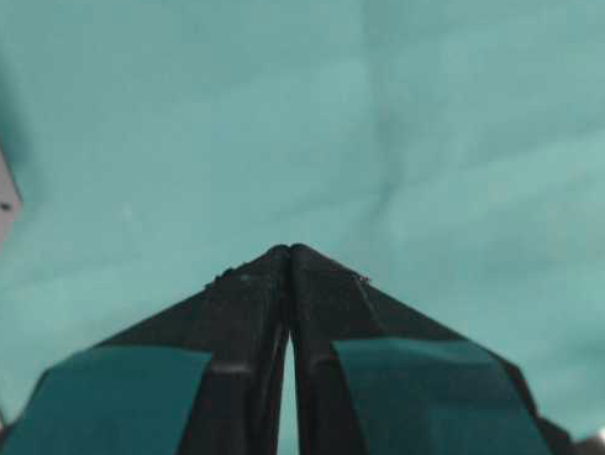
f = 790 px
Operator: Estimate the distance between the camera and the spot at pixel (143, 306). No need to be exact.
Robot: approximately 42 centimeters
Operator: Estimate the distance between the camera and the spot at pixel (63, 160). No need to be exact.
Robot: approximately 37 centimeters
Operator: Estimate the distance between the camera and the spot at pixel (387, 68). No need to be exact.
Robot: approximately 40 centimeters
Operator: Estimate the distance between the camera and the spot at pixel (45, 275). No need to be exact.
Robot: approximately 40 centimeters
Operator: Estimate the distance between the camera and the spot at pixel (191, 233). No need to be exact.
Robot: approximately 41 centimeters
